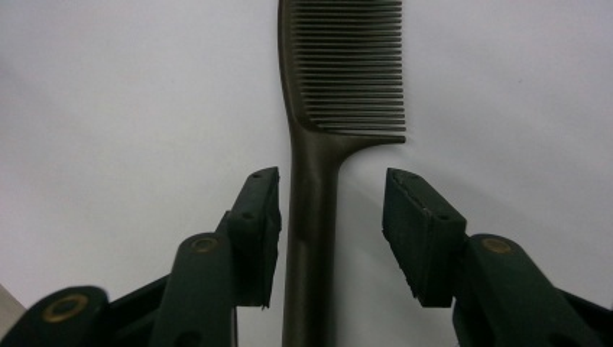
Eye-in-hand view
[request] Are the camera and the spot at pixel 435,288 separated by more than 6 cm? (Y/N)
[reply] Y
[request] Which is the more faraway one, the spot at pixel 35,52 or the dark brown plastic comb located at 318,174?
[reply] Looks like the spot at pixel 35,52.
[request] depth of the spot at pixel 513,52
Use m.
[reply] That's 0.124 m.
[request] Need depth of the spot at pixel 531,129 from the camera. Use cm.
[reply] Maybe 12.2 cm.
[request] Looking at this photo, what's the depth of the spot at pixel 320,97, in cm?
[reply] Somewhere near 12.9 cm.
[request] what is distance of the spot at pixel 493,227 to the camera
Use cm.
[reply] About 12.4 cm from the camera.
